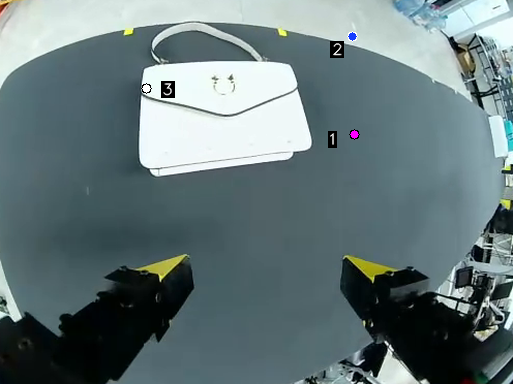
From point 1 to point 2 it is 173.7 cm.
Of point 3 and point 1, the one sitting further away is point 1.
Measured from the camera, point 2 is 139.5 cm away.
